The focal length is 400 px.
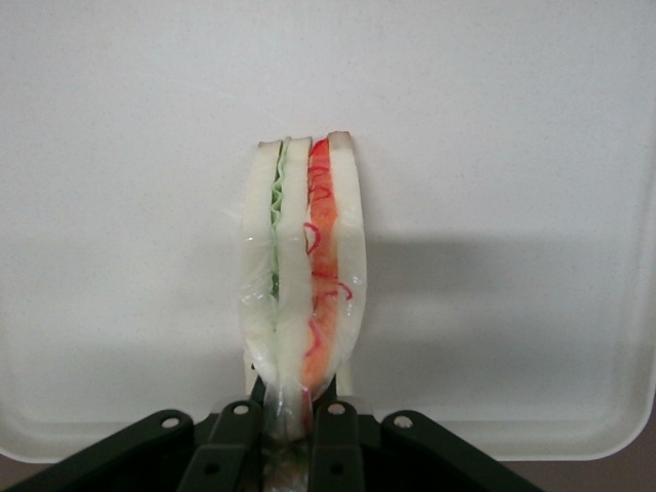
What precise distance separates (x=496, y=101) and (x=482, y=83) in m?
0.011

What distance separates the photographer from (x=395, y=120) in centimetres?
19.6

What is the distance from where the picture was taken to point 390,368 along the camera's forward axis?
22.5 centimetres

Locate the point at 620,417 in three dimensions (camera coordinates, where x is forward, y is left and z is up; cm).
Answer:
(23.1, -17.0, -9.7)

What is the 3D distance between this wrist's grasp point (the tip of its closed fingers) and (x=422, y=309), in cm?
8.5

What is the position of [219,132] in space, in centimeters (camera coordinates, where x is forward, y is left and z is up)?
(19.8, 5.5, 5.9)

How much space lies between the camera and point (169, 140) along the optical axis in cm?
19.8

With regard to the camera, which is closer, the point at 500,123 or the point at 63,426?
the point at 500,123

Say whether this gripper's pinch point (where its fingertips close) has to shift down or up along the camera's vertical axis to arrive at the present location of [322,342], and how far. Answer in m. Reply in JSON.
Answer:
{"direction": "up", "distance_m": 0.023}

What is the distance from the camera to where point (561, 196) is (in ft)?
0.670

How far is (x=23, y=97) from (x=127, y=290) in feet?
0.350

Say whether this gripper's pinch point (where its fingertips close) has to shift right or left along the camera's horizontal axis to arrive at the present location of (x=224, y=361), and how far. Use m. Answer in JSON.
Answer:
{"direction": "left", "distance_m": 0.048}

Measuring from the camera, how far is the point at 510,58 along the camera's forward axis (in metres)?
0.190

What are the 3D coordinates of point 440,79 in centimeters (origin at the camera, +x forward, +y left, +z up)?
(19.2, -5.3, 8.3)

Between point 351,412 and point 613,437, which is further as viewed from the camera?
point 613,437

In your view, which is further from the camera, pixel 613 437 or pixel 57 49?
pixel 613 437

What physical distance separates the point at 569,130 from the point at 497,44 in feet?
0.183

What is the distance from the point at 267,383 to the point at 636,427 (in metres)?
0.231

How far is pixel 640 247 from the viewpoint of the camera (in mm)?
210

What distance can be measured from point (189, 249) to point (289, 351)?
109mm

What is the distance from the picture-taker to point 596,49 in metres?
0.189

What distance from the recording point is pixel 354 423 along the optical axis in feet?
0.363

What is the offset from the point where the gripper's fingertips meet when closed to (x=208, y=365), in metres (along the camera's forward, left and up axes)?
(0.062, 0.057, -0.012)

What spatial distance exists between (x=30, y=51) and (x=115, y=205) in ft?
0.262

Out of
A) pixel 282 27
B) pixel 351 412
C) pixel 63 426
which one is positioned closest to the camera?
pixel 351 412

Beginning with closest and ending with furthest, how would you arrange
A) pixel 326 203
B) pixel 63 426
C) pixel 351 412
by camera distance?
pixel 351 412 < pixel 326 203 < pixel 63 426

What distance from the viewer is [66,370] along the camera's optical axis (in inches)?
8.88
